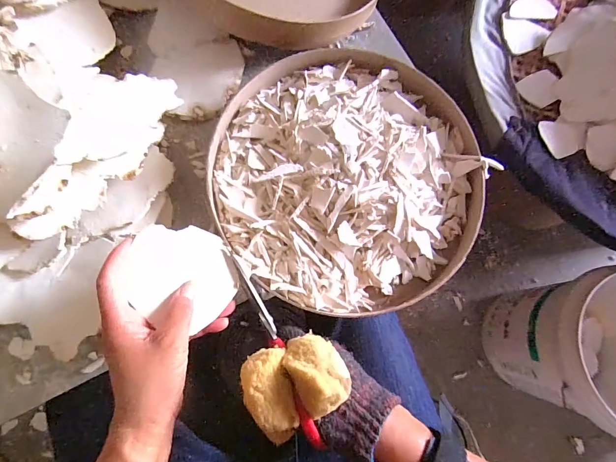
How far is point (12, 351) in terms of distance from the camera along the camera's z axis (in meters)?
0.361

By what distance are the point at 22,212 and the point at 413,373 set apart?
43.9cm

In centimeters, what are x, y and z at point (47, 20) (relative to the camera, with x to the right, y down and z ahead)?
(-28.6, -23.2, 37.8)

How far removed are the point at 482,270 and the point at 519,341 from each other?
25.1cm

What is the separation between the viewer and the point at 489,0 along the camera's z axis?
710 mm

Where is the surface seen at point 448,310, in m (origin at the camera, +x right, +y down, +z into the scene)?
(0.372, 0.210, 0.907)

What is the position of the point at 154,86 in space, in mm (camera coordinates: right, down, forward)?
(-170, -160, 380)

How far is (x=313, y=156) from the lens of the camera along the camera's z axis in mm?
381

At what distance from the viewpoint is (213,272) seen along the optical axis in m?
0.321

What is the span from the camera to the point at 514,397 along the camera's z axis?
0.850m

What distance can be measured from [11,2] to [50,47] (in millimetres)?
57

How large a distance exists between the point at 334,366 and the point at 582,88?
716 mm

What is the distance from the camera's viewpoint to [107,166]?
0.362 metres

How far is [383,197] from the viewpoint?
1.210 feet

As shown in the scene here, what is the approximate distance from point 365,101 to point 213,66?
20.1 centimetres

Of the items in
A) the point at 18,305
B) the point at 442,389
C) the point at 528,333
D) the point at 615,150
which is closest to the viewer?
the point at 18,305

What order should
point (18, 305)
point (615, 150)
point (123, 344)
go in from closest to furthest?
point (123, 344), point (18, 305), point (615, 150)

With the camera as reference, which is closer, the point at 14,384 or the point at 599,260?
the point at 14,384

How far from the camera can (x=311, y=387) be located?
24.8 cm

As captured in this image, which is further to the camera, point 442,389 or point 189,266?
point 442,389

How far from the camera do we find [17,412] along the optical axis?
351mm

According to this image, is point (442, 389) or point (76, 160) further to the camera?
point (442, 389)

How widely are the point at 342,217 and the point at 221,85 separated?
231mm
